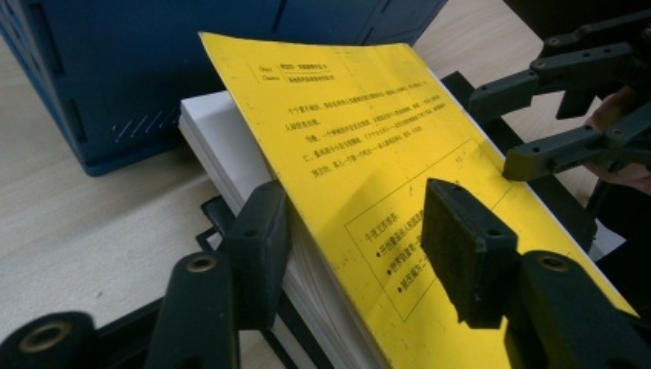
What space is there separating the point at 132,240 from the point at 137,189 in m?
0.024

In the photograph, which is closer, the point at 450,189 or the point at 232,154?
the point at 450,189

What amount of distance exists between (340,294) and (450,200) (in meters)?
0.039

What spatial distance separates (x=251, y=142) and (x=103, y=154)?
2.87 inches

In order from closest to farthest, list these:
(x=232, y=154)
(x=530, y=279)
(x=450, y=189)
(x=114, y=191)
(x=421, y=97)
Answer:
(x=530, y=279) < (x=450, y=189) < (x=232, y=154) < (x=114, y=191) < (x=421, y=97)

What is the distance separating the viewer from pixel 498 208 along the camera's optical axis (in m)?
0.162

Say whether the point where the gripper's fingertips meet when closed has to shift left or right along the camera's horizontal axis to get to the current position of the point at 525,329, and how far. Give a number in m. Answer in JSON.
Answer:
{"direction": "right", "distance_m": 0.029}

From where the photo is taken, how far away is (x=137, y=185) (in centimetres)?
15.3

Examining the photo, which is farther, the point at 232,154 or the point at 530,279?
the point at 232,154

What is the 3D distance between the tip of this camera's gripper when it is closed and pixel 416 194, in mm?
37

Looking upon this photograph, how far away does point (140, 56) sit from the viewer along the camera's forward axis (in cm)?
11.4

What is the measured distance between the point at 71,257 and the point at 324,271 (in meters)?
0.107

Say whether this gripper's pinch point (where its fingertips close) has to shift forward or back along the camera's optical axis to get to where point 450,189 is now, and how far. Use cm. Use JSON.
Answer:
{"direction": "back", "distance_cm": 2.6}

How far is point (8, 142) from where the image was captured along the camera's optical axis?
0.139 meters

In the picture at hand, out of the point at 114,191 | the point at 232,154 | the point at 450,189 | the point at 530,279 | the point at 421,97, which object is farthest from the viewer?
the point at 421,97

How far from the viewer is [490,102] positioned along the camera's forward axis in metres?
0.194

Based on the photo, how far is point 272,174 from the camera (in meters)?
0.104

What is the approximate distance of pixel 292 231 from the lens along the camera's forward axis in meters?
0.095

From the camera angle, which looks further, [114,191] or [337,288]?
[114,191]

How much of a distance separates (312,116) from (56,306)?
0.117 meters

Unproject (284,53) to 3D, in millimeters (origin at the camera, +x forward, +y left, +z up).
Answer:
(126, 16, 50)

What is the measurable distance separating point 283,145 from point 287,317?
0.199ft

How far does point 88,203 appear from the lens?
0.462 ft

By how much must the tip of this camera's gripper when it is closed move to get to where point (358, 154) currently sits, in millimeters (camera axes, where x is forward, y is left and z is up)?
(9, -2, 18)

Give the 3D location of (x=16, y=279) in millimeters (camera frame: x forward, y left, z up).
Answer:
(121, 113, -34)

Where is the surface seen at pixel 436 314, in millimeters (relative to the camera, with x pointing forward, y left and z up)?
(93, -31, -36)

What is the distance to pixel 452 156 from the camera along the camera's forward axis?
0.165 meters
